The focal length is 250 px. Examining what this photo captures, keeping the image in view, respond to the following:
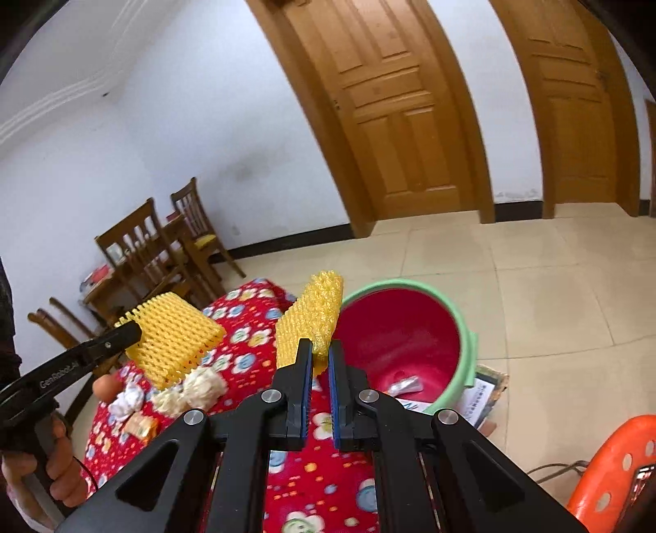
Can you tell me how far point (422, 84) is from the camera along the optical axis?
3.621ft

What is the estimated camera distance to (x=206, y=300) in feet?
4.953

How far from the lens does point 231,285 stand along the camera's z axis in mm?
2026

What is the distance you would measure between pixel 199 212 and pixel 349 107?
134.5 centimetres

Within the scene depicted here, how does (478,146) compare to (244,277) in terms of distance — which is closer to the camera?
(478,146)

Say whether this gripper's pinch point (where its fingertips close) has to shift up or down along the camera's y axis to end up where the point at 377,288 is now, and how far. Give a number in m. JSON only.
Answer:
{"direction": "up", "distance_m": 0.025}

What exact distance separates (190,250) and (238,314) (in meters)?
1.260

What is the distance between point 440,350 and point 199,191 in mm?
2390

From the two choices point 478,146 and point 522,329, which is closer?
point 522,329

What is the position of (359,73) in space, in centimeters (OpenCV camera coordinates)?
(23.9, -132.9, 120.8)

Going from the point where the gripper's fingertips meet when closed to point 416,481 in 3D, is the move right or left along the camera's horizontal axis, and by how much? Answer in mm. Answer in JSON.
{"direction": "right", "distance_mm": 21}

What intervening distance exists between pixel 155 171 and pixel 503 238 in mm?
3151

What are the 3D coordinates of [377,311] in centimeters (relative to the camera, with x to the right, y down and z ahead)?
(9.2, 5.1, 41.4)

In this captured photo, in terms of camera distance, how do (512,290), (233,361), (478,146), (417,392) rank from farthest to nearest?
(478,146) > (512,290) > (417,392) > (233,361)

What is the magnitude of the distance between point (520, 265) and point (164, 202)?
10.581ft

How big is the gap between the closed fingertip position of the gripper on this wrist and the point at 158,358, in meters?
0.142

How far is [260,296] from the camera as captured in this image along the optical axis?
1.592ft

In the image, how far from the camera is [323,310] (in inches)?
5.08

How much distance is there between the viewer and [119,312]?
5.004ft

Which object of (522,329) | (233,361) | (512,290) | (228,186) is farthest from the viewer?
(228,186)

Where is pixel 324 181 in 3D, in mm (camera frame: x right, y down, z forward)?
(14, -673, 1621)

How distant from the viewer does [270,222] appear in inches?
80.21

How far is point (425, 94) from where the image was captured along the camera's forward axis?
1.142 m

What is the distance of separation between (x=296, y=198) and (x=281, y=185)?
15.1 cm

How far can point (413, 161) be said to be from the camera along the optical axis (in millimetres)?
1475

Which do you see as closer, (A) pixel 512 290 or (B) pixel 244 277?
(A) pixel 512 290

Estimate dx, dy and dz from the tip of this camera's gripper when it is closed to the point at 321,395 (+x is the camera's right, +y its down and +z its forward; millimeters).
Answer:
(-2, 89, 130)
